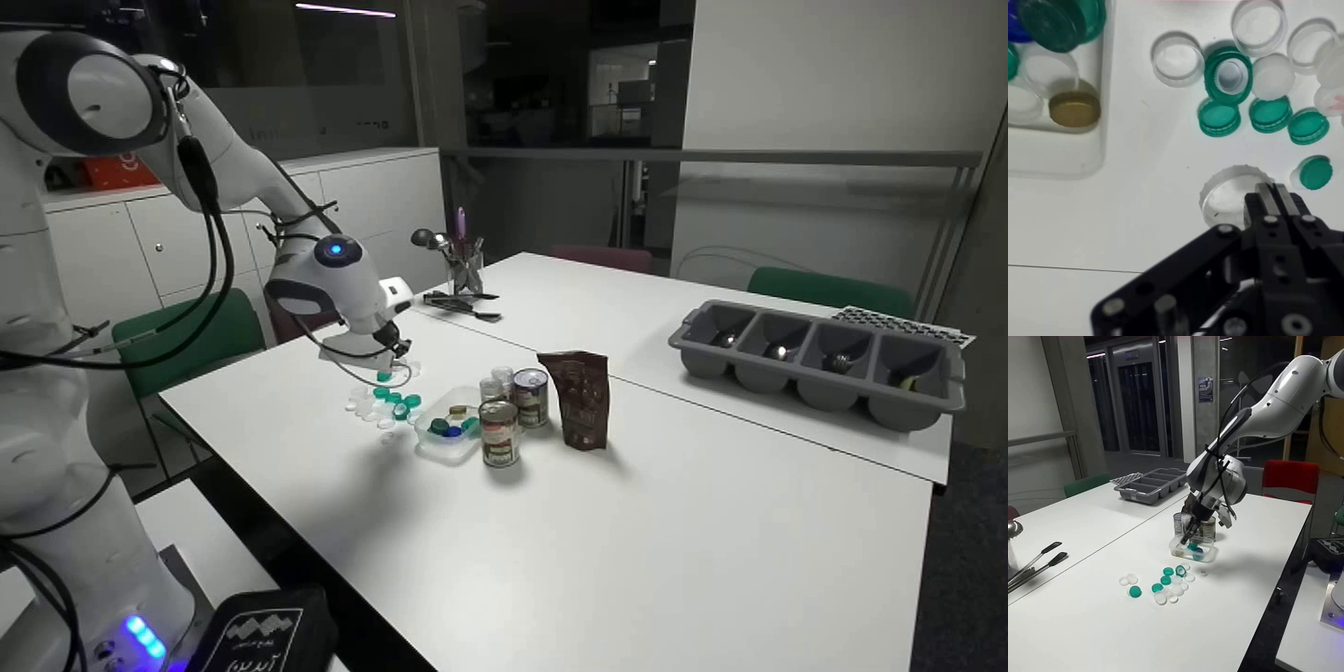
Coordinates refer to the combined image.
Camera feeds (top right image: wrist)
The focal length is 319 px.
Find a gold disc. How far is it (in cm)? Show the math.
Position in the image: (1075, 111)
Edges: (1049, 111), (1100, 107)
Apparent size = √((1100 − 1049)² + (111 − 107)²) = 51 px
Actual size ≈ 3.8 cm
Distance = focal length × actual size / apparent size = 319 × 3.8 / 51 = 23.8 cm
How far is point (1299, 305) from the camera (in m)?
0.076
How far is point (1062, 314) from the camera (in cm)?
67.8
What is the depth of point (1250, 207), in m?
0.145
